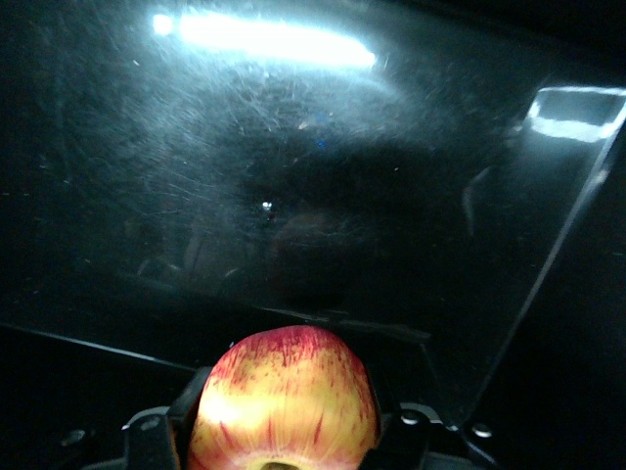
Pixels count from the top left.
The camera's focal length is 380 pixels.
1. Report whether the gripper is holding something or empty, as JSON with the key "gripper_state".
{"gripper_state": "holding something"}
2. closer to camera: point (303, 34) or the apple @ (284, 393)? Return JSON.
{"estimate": "apple @ (284, 393)"}
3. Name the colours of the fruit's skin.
Red and yellow
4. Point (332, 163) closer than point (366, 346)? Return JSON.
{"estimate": true}
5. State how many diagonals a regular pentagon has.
A regular pentagon has five diagonals.
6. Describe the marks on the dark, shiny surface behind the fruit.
Fine scratches and scuffs
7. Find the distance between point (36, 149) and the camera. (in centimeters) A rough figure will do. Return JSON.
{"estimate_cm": 19}
